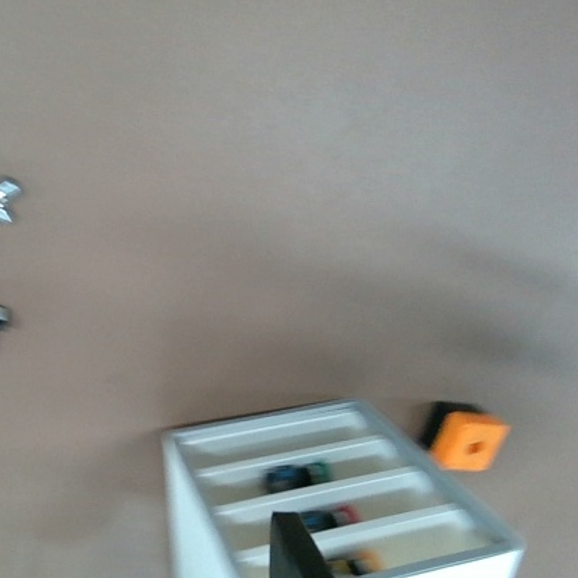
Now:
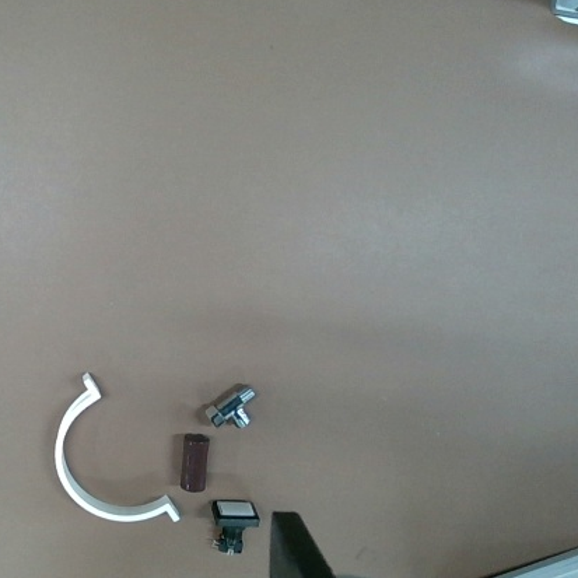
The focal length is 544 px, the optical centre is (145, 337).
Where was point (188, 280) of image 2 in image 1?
out of view
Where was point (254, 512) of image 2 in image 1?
[6, 317]
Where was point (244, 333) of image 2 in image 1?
[16, 118]
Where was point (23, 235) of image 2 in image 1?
out of view
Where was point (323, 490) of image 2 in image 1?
[85, 309]
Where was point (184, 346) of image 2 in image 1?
out of view
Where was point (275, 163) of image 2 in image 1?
out of view
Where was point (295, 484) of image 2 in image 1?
[56, 298]
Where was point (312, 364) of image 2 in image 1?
[90, 171]
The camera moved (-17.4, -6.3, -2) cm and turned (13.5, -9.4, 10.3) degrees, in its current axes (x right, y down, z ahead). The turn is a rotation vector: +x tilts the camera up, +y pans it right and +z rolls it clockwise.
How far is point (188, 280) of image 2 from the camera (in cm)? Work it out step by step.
Same point in image 1: out of view, so can't triangulate
Depth by eye ≈ 60.3 cm
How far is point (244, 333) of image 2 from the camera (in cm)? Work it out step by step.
Same point in image 1: (16, 118)
Lens distortion: small
With the camera's turn undone = (16, 118) rotated by (-13.5, 9.4, -10.3) degrees = (89, 276)
Disparity in x = 89 - 244 = -155 px
Pixels from centre = 89 - 145 = -56 px
Depth = (focal length × move right - pixels from centre × move ahead) / disparity = (544 × (-17.4) - (-56) × (-2)) / (-155) = (-9465.6 - 112) / (-155) = -9577.6 / (-155) = 61.8 cm
